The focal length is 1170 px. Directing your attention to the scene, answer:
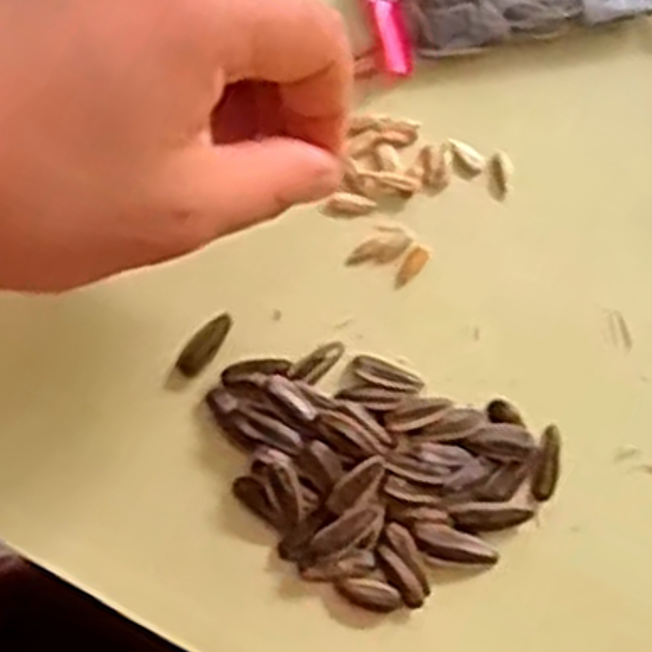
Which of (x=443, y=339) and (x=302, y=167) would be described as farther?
(x=443, y=339)

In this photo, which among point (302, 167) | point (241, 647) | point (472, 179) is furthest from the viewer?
point (472, 179)

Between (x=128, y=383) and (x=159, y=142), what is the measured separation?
11.5 cm

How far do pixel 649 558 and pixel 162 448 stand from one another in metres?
0.144

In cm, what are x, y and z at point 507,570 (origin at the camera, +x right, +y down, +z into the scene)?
(5.1, 6.9, 33.5)

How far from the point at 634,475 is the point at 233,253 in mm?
134

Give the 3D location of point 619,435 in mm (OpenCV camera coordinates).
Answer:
(85, 32, 344)

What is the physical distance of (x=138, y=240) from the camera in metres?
0.251

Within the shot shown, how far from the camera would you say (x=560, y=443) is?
1.123 feet

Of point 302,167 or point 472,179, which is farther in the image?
point 472,179

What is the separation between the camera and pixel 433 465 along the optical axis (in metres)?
0.336

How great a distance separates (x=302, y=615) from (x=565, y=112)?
0.570 feet

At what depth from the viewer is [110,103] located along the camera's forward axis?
237 mm

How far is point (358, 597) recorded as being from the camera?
1.085 ft

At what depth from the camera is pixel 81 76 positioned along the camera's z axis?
0.236 metres

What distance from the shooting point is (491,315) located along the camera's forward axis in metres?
0.352

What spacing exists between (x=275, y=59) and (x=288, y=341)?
10.5 centimetres

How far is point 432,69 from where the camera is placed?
366mm

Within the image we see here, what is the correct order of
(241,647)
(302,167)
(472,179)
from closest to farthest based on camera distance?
(302,167) → (241,647) → (472,179)

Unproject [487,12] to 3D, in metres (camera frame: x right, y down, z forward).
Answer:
(0.051, -0.099, 0.363)

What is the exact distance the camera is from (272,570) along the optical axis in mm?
333

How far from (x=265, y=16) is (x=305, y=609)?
0.543ft

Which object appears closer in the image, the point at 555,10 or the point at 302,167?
the point at 302,167
